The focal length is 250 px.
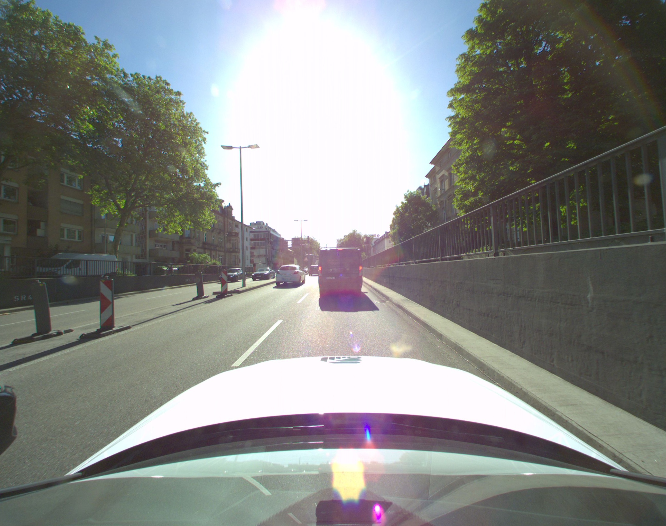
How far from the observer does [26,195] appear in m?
22.1

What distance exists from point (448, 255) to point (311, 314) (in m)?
4.14

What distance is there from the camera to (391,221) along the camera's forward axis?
40920 mm

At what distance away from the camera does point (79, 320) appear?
7544 mm

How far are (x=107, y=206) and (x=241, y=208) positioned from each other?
67.5 feet

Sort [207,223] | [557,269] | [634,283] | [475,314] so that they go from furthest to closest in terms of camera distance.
[207,223]
[475,314]
[557,269]
[634,283]

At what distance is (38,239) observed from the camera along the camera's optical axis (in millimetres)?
22859

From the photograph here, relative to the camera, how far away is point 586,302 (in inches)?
100

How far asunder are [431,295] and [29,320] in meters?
12.6

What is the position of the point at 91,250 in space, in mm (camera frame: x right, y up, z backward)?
(-27271, 1257, -27563)

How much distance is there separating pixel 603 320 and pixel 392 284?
926 cm

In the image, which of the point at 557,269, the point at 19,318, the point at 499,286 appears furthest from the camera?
the point at 19,318

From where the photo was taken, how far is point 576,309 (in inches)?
105

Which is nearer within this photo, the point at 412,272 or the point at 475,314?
the point at 475,314

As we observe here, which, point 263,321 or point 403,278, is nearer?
point 263,321

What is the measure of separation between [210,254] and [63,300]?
1669 inches

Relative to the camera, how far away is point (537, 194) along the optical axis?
3.54 metres

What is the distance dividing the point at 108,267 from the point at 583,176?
31535 millimetres

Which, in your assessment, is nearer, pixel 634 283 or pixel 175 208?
pixel 634 283

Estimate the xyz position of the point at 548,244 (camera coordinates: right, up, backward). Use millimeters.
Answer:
(2840, 225, -3356)

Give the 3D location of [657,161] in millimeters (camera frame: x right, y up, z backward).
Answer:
(2812, 872, -2193)

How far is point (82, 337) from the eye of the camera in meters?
5.27

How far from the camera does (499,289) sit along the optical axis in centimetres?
391
